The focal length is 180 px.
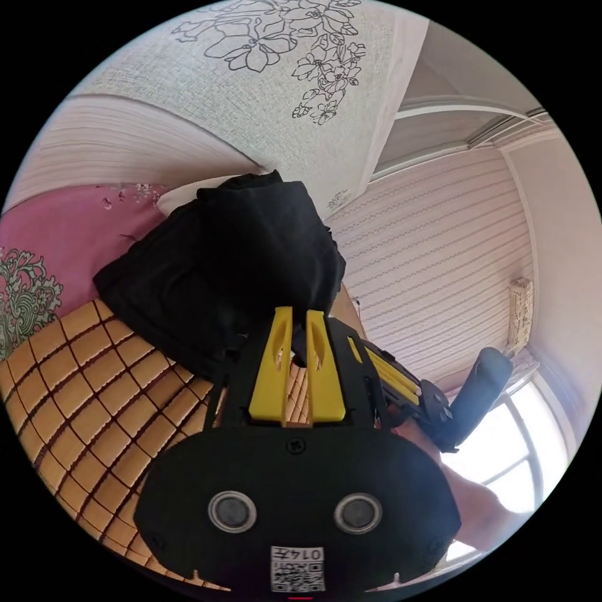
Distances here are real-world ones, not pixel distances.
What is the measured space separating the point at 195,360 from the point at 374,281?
1.694m

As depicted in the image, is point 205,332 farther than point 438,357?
No

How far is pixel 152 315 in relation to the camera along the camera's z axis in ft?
0.434

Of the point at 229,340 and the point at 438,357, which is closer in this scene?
the point at 229,340

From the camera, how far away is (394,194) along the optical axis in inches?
48.89

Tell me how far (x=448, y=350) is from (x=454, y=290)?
76.7 centimetres

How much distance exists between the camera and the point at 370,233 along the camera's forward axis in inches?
56.99

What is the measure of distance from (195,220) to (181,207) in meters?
0.031

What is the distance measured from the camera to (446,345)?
1645 millimetres

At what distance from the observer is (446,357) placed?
1.693 meters

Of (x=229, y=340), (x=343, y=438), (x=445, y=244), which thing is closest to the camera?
(x=343, y=438)

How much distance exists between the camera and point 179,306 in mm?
150

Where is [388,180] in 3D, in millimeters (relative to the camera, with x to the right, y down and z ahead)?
(760, -1106, 1206)

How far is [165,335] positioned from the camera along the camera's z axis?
0.462 feet

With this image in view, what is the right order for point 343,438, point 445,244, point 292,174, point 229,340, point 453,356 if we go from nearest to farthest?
point 343,438
point 229,340
point 292,174
point 445,244
point 453,356

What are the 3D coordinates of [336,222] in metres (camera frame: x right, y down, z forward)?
(0.312, -0.766, 1.476)

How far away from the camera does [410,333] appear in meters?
1.720

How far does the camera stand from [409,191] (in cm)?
119.0

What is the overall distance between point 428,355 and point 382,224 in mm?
1579

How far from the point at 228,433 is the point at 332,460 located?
35 millimetres

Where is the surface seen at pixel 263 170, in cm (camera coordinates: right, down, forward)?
(-8.4, -29.9, 31.5)

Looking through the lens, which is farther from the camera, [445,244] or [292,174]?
[445,244]

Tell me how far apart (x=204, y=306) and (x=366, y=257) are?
161.1cm
